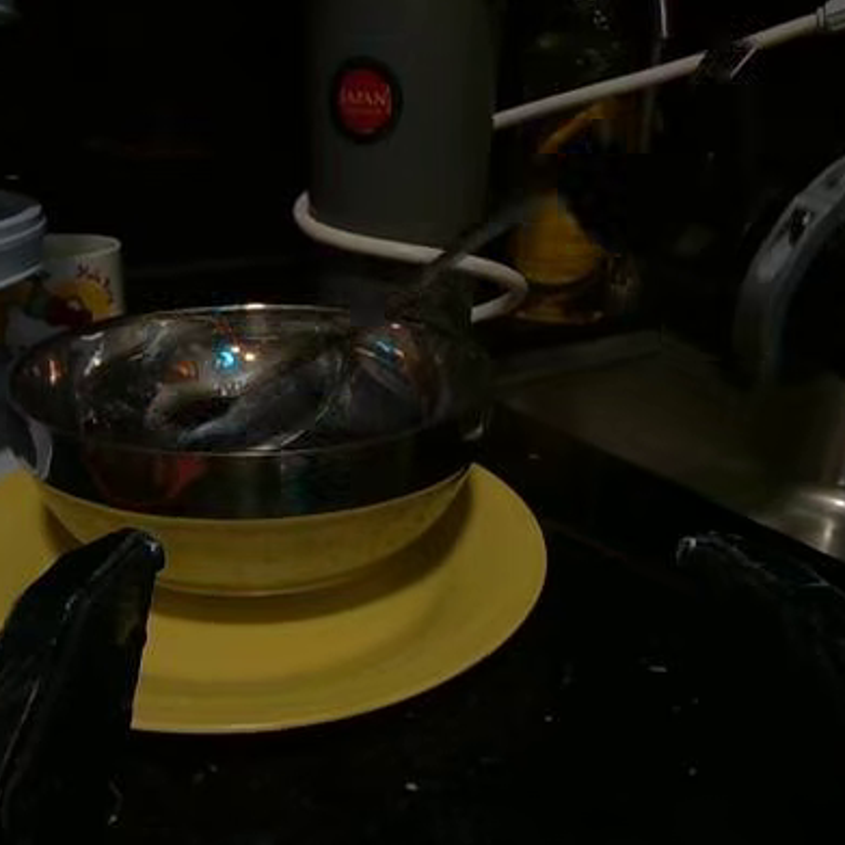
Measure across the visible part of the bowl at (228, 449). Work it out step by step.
Real size: about 14.6 cm
Opposite edges: (14, 449), (474, 449)
Size in pixels = 474 - 14 = 460 px
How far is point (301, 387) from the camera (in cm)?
33.9
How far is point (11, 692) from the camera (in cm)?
7.3
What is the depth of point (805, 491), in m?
0.788
